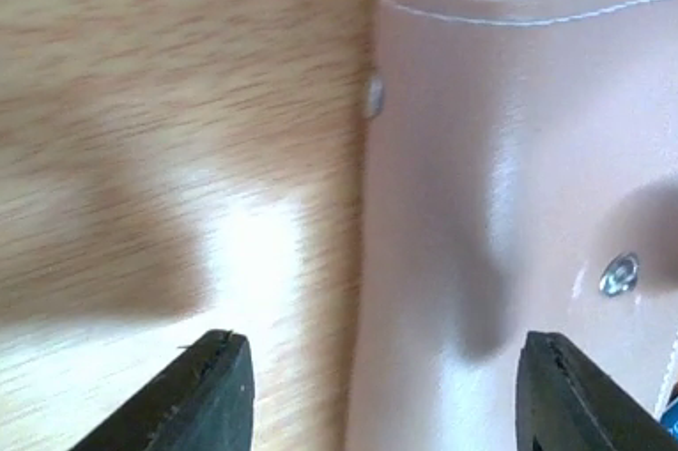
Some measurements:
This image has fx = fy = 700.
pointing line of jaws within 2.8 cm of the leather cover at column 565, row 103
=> Nope
